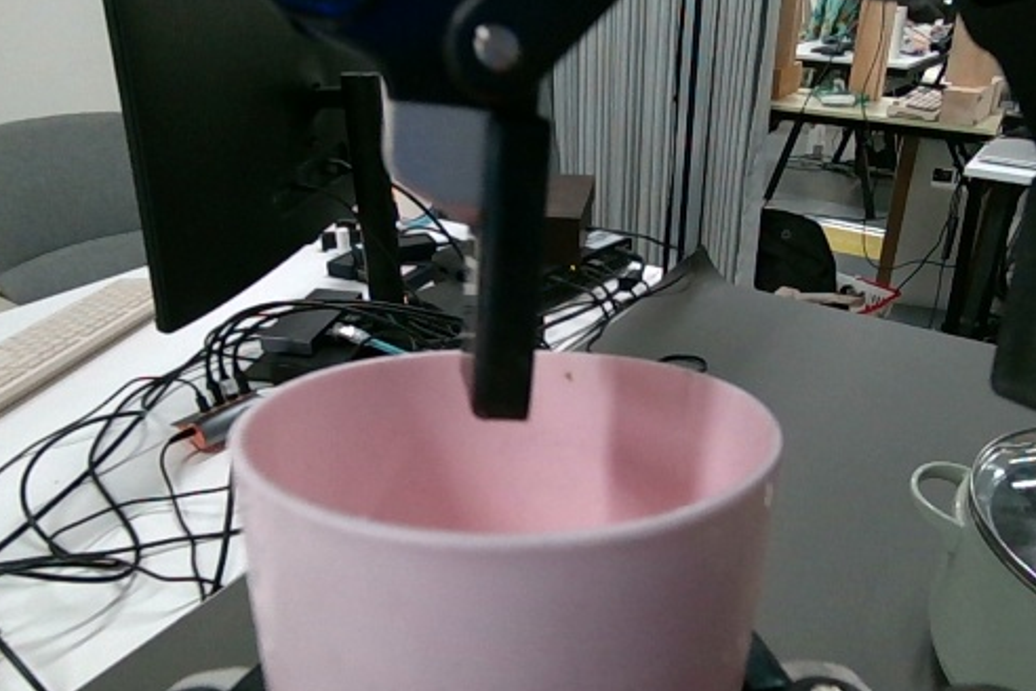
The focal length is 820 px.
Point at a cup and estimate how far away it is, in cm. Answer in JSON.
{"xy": [506, 593], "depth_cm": 7.5}
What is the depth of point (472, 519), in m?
0.137
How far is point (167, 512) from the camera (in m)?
0.715
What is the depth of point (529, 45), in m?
0.108
